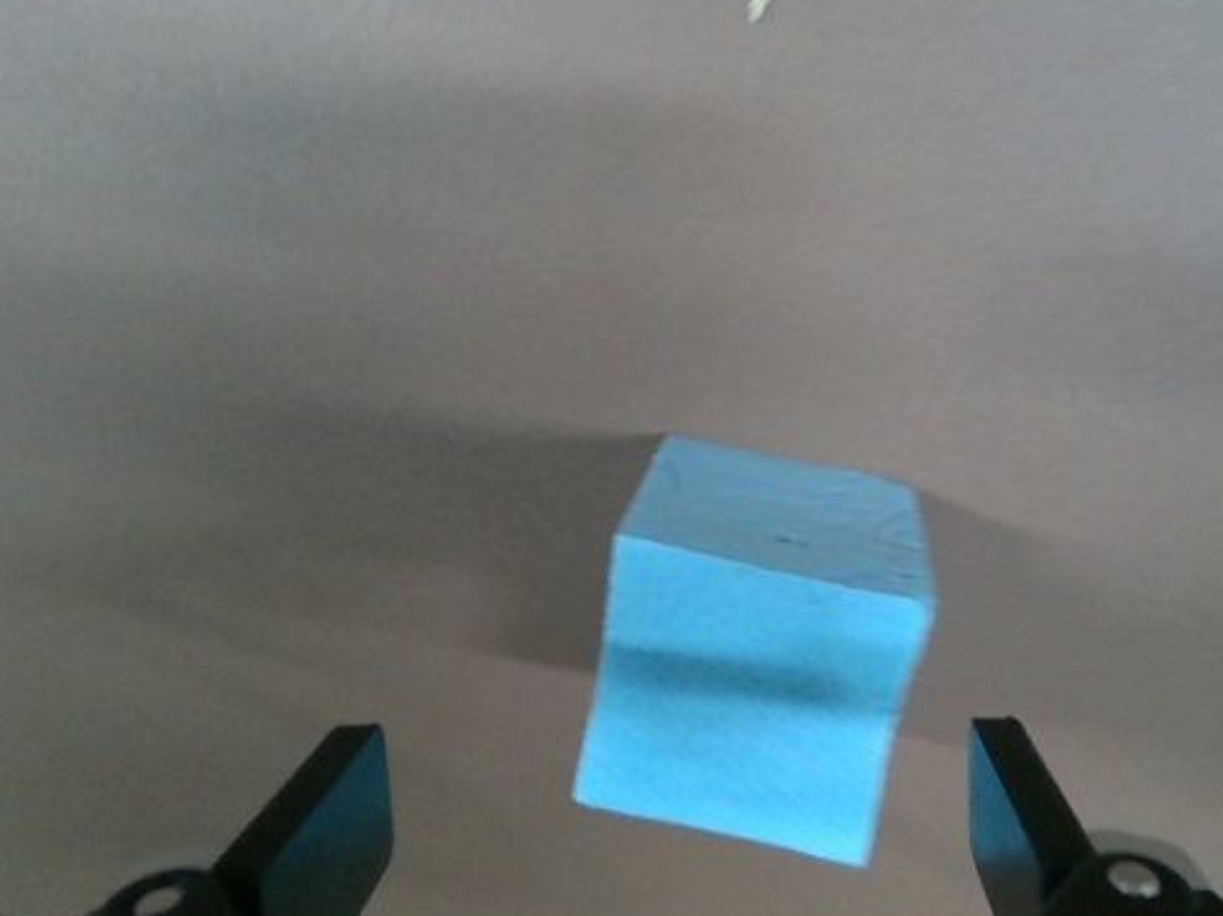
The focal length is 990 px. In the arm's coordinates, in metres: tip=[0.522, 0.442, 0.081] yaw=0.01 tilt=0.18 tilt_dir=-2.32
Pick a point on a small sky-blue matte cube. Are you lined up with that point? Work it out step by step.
Small sky-blue matte cube: pixel (758, 648)
Going straight down, the gripper lands at: (698, 681)
Error right in the picture ≈ 0.011 m
Error up in the picture ≈ 0.007 m
Picture right, in the arm's axes = (cos(yaw), sin(yaw)) = (cos(0.01), sin(0.01)) = (1.000, 0.010)
Picture up, in the arm's axes = (-sin(yaw), cos(yaw)) = (-0.010, 1.000)
Move = error right × picture right + error up × picture up = 0.011 × (1.000, 0.010) + 0.007 × (-0.010, 1.000) = (0.011, 0.007) m
Goal = tip + move = (0.522, 0.442) + (0.011, 0.007) = (0.533, 0.449) m
Length of the move = √(0.011² + 0.007²) = 0.013 m
Lined up (within 0.02 m)? 0.013 < 0.02, so yes
